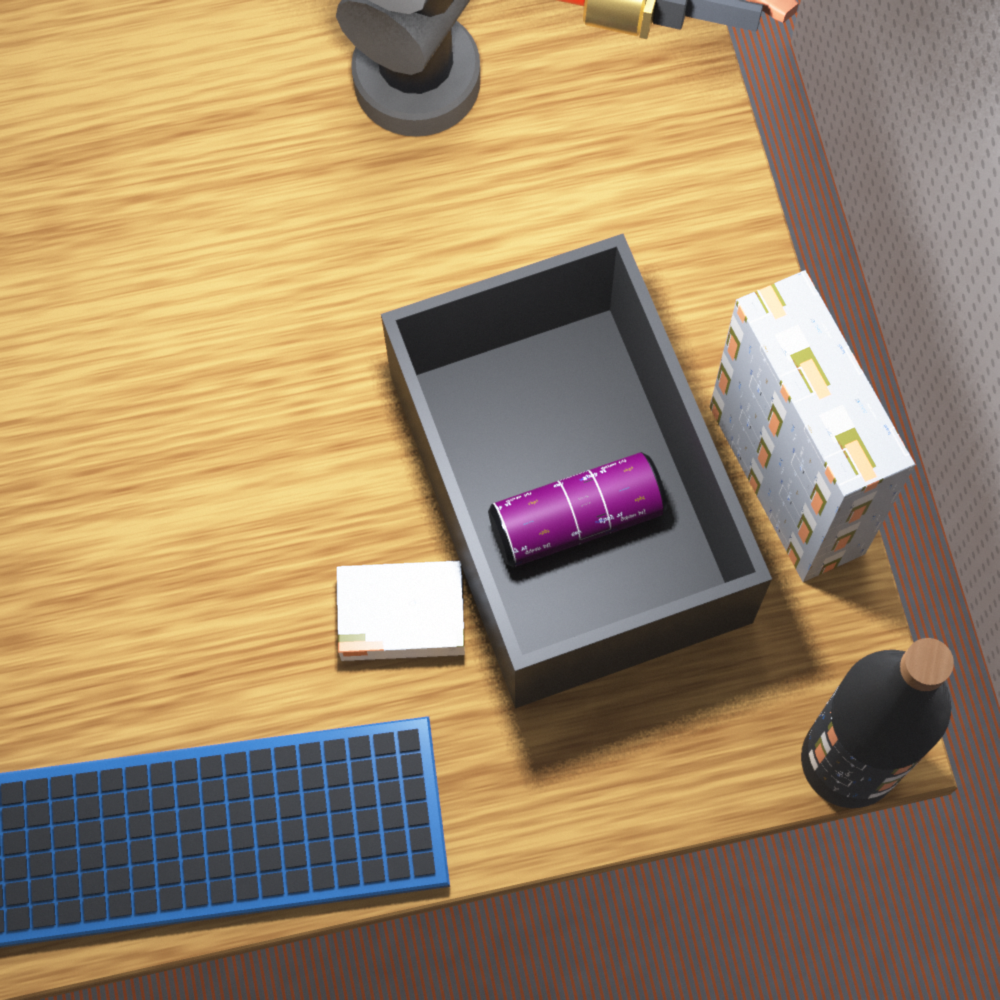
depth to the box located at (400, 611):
1.49 m
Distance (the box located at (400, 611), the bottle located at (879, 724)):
0.40 m
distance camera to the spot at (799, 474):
1.41 m
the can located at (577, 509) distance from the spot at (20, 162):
0.59 m
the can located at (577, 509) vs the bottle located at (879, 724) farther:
the can
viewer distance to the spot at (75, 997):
2.30 m
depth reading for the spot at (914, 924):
2.32 m
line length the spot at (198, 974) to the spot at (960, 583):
1.07 m
